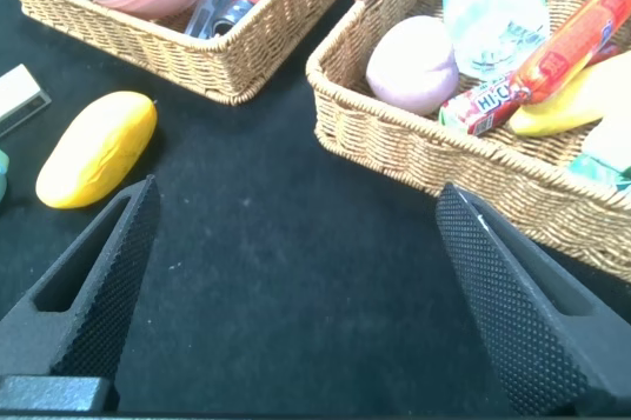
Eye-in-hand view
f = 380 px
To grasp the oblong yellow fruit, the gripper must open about 6.0 cm.
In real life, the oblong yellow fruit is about 11.6 cm long.
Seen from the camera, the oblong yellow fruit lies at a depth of 30.2 cm.
